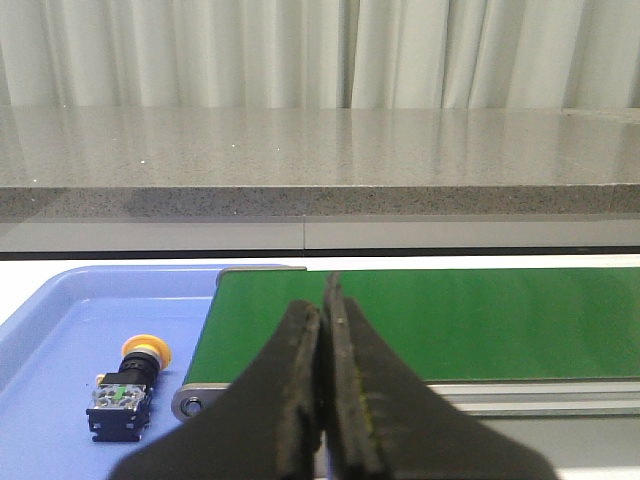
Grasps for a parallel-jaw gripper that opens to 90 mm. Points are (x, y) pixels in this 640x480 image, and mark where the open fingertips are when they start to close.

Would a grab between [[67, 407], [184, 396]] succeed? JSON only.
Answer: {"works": true}

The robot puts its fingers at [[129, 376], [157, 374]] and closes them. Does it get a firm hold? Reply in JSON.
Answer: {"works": false, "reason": "too_narrow"}

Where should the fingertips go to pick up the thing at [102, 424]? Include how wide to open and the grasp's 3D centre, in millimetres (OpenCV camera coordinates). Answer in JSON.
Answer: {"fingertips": [[88, 396], [169, 395]], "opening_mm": 61, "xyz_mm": [-146, 136, 377]}

